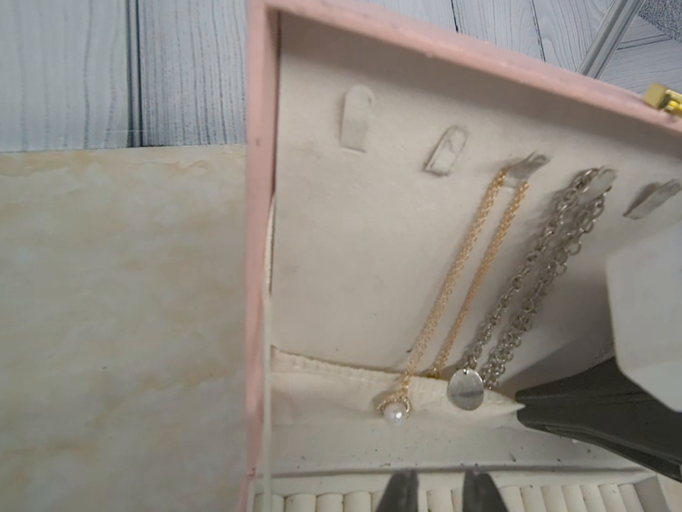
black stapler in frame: no
camera depth of the cream pocket at [337, 382] (cm): 16.6
